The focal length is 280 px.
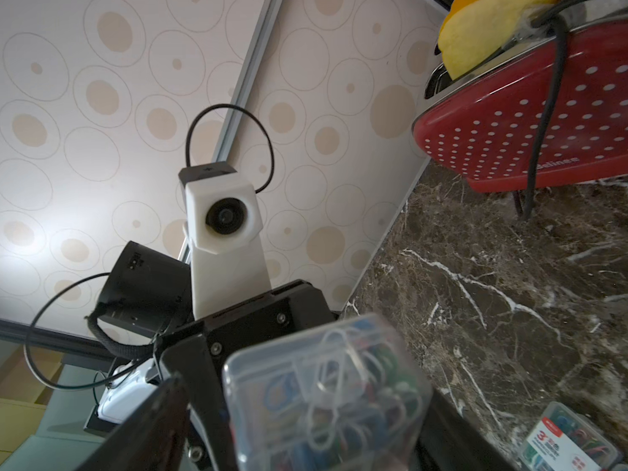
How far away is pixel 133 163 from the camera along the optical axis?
567 mm

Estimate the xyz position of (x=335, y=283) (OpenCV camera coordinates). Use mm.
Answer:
(59, 125, 804)

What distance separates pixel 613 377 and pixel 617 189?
18.5cm

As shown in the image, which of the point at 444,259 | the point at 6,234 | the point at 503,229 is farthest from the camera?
the point at 6,234

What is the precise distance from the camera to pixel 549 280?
0.367 metres

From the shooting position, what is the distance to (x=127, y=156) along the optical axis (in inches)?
22.03

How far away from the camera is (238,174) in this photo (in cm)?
14.7

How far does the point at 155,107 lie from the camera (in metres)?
0.535

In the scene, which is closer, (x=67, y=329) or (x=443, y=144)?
(x=443, y=144)

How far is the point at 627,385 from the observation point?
0.287 m

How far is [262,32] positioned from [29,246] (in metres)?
0.666

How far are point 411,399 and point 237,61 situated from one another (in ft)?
1.986

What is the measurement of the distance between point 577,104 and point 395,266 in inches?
15.95

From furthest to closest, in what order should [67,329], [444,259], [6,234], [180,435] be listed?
[67,329] → [6,234] → [444,259] → [180,435]

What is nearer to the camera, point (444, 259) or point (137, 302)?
point (137, 302)

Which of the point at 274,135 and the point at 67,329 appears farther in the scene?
the point at 67,329

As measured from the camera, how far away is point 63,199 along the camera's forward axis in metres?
0.567

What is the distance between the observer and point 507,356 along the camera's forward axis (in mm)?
383

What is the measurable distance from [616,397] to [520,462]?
0.386ft

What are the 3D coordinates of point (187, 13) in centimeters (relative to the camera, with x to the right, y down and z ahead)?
(-22.9, -37.5, 48.7)

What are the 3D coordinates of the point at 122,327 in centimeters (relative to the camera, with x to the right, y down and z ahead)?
(-14.7, 6.5, 20.8)

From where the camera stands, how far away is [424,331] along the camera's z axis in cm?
50.7

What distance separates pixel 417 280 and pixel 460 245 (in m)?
0.101
